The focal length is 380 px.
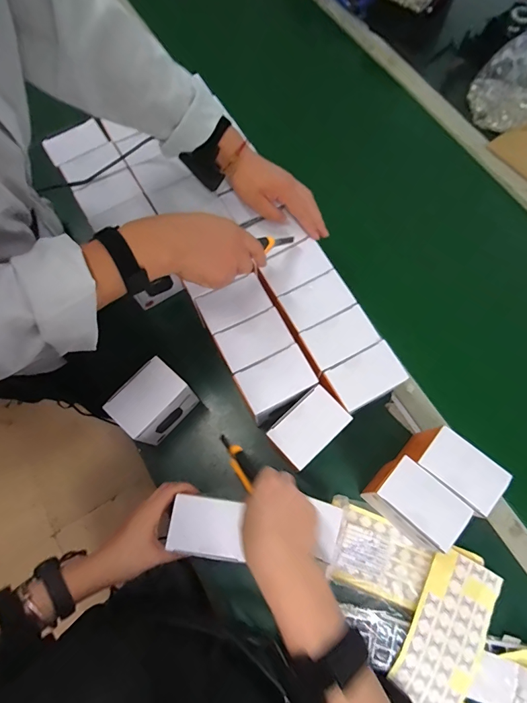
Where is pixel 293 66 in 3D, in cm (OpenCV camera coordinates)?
(11.9, -113.1, 149.2)

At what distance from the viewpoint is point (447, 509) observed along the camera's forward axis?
44.9 centimetres

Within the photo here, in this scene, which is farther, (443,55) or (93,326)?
(443,55)

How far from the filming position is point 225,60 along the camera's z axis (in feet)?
4.701

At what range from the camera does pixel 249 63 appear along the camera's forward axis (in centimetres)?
146.9

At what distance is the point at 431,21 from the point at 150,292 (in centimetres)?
90.0

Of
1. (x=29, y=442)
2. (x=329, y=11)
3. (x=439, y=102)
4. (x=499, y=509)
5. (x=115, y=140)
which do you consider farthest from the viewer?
(x=29, y=442)

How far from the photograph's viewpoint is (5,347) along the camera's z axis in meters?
0.309

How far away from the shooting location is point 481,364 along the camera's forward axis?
1.123 meters

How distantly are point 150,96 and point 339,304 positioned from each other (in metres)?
0.370

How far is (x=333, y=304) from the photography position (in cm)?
54.6

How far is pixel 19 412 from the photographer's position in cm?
139.5

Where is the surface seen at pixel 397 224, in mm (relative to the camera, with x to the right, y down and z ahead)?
(407, -384, 1142)

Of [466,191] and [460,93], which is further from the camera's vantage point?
[466,191]

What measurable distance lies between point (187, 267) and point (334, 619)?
1.137 feet

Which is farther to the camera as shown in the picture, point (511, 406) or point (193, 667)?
point (511, 406)

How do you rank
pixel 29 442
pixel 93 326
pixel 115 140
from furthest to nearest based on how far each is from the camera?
pixel 29 442, pixel 115 140, pixel 93 326

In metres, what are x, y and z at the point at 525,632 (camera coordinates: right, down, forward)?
(0.351, 0.377, 0.504)

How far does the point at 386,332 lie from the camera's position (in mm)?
1259

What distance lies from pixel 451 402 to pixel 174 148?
3.497ft

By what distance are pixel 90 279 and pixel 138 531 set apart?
0.294 metres

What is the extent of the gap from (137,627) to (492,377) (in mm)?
1099

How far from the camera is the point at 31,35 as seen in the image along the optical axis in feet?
1.361
